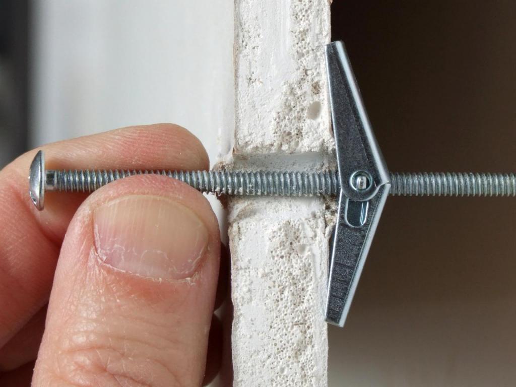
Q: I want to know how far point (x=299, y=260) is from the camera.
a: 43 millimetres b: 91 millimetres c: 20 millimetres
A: b
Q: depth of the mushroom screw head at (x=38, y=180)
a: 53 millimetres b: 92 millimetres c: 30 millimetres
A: b
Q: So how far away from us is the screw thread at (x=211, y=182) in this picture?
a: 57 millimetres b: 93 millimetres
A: b
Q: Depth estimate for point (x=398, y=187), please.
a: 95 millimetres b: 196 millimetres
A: a
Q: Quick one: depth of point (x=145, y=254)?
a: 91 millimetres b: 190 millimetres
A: a
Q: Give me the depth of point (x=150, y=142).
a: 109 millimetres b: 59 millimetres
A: a
